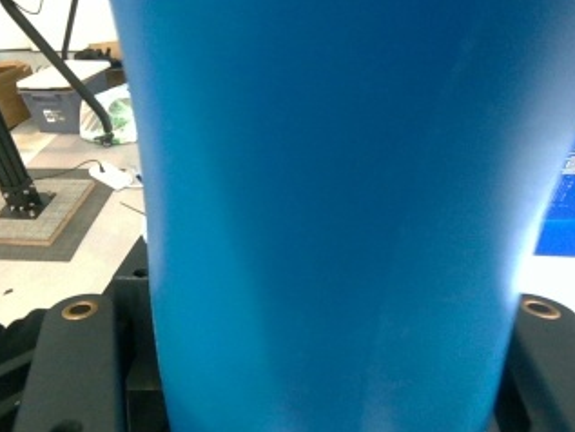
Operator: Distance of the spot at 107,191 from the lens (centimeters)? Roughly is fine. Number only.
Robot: 186
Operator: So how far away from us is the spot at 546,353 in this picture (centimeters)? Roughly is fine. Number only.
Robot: 7
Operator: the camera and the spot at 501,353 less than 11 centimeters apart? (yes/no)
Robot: yes
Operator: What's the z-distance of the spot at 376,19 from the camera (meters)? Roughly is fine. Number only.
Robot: 0.04
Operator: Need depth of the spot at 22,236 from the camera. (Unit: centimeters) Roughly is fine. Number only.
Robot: 157
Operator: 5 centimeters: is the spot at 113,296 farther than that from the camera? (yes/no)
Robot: yes
